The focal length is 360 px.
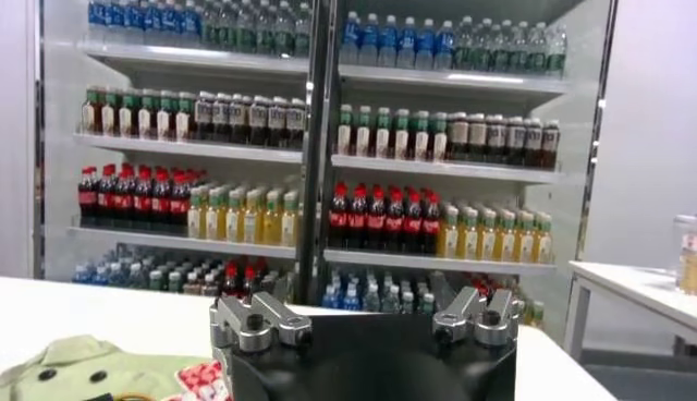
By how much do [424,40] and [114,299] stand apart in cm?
128.3

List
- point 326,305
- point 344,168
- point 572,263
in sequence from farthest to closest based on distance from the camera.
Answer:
1. point 344,168
2. point 326,305
3. point 572,263

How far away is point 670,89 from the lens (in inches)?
77.61

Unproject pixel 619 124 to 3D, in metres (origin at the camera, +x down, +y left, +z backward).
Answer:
(-0.446, -1.490, -2.001)

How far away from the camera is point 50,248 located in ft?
4.351

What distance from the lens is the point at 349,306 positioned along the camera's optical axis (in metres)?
1.357

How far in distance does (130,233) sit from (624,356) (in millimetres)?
2602

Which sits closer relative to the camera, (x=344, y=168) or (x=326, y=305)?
(x=326, y=305)

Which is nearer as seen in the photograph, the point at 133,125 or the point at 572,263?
the point at 572,263

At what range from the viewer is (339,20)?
1.288m

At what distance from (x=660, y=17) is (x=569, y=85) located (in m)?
1.182

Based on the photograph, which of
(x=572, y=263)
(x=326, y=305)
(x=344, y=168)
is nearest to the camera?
(x=572, y=263)

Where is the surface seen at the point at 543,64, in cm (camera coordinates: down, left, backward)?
(-53.4, -73.2, -137.1)

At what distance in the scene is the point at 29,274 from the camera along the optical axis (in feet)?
6.663

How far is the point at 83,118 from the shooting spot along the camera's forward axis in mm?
1368

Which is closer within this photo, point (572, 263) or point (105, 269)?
point (572, 263)

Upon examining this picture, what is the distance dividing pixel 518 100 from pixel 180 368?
5.184ft

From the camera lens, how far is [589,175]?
4.019 ft

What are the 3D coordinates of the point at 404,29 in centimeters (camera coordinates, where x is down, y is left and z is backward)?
(-66.6, -19.9, -137.3)

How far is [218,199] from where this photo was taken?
137.5cm

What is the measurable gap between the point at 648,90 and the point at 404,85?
152.6cm

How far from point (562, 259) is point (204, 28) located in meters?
1.591

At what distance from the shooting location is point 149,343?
49.4 centimetres
